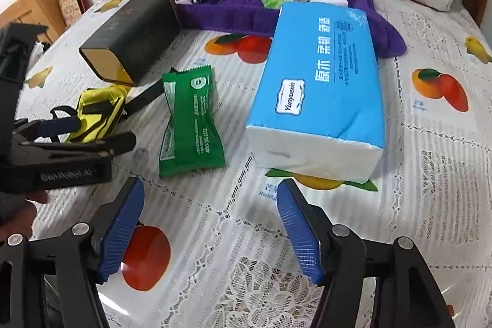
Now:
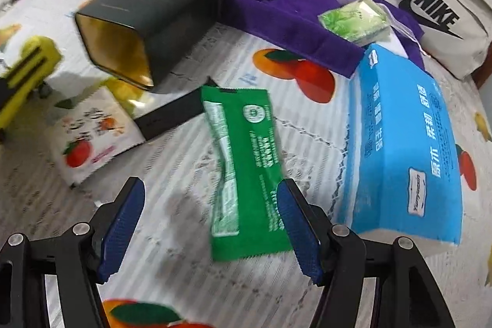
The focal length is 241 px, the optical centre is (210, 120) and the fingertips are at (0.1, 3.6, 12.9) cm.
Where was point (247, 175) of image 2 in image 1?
[186, 121]
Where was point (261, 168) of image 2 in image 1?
[197, 115]
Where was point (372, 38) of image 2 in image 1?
out of view
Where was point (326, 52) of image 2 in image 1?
[260, 24]
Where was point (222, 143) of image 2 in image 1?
[171, 106]
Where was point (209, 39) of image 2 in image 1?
[176, 42]
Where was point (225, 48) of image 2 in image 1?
[186, 45]
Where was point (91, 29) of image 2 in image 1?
[91, 57]
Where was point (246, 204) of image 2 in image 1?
[182, 138]
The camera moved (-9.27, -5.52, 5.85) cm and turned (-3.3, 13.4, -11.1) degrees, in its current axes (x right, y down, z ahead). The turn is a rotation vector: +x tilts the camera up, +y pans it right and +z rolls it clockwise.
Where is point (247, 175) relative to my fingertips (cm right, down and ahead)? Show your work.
Same point in image 1: (186, 121)
Lens distortion: small
With the camera's turn undone = (186, 121) rotated by (3.3, -13.4, 11.1) degrees = (129, 96)
Shift in x = 129 - 247 = -118 px
Pixels from centre = 129 - 210 = -81 px
Depth = (focal length × move right - pixels from centre × move ahead) / shift = (241 × (-9.27) - (-81) × 5.85) / (-118) = (-2234.07 - (-473.85)) / (-118) = -1760.22 / (-118) = 14.9 cm
Right of the camera = (x - centre x) × depth / focal length = (247 - 210) × 14.9 / 241 = 2.3 cm
Down from the camera = (y - centre y) × depth / focal length = (175 - 120) × 14.9 / 241 = 3.4 cm
Offset = (right, down, depth) - fingertips = (2.3, 3.4, 14.9) - (0.1, 3.6, 12.9) = (2.2, -0.2, 2.0) cm
Between the fingers? no
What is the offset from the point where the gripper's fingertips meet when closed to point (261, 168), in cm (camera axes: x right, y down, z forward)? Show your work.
Same point in image 1: (197, 115)
Lens distortion: small
With the camera's turn undone = (197, 115) rotated by (3.3, -13.4, 11.1) degrees = (142, 92)
Shift in x = 142 - 261 = -119 px
Pixels from centre = 142 - 210 = -68 px
Depth = (focal length × move right - pixels from centre × move ahead) / shift = (241 × (-9.27) - (-68) × 5.85) / (-119) = (-2234.07 - (-397.8)) / (-119) = -1836.27 / (-119) = 15.4 cm
Right of the camera = (x - centre x) × depth / focal length = (261 - 210) × 15.4 / 241 = 3.3 cm
Down from the camera = (y - centre y) × depth / focal length = (168 - 120) × 15.4 / 241 = 3.1 cm
Offset = (right, down, depth) - fingertips = (3.3, 3.1, 15.4) - (0.1, 3.6, 12.9) = (3.2, -0.5, 2.5) cm
Between the fingers? no
